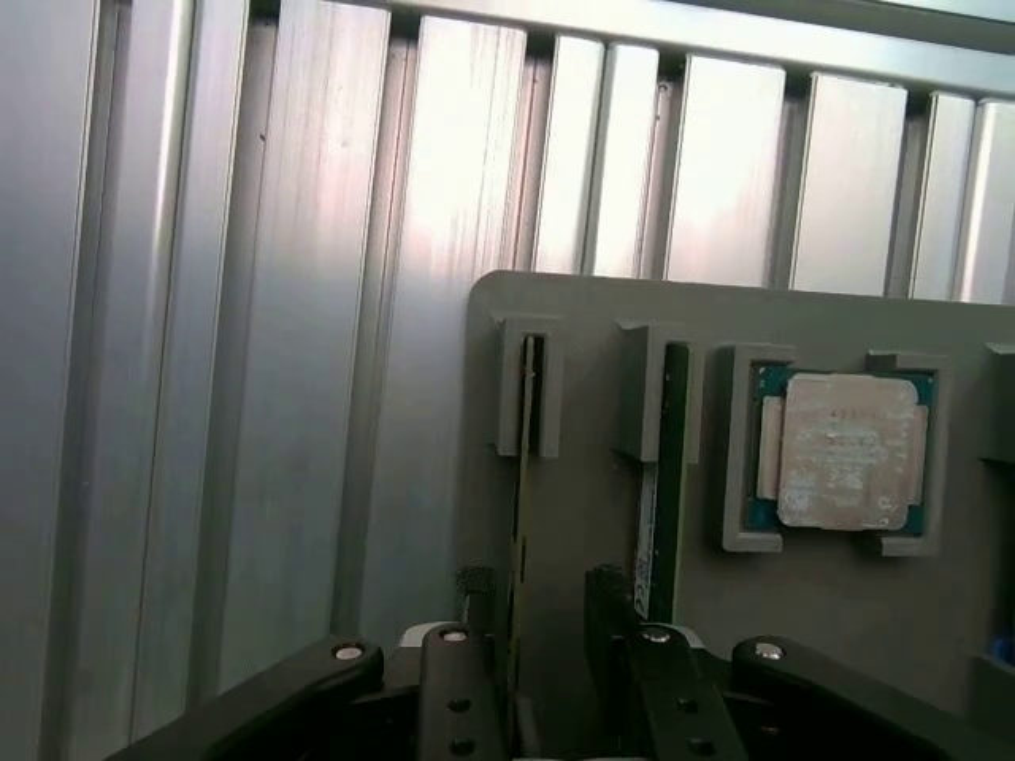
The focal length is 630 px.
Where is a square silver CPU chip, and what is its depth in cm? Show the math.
Position in the image: (849, 452)
Edges: (845, 530), (858, 375)
Apparent size = √((858 − 845)² + (530 − 375)²) = 156 px
Real size ≈ 4.3 cm
Distance from the camera = focal length × real size / apparent size = 630 × 4.3 / 156 = 17.4 cm
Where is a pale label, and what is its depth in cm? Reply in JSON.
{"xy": [654, 508], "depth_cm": 16.9}
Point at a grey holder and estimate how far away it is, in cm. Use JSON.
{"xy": [587, 317], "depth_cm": 18.1}
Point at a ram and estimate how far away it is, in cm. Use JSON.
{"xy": [519, 478], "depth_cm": 15.9}
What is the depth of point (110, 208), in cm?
17.8
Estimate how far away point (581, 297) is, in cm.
18.1
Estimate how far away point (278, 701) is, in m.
0.084
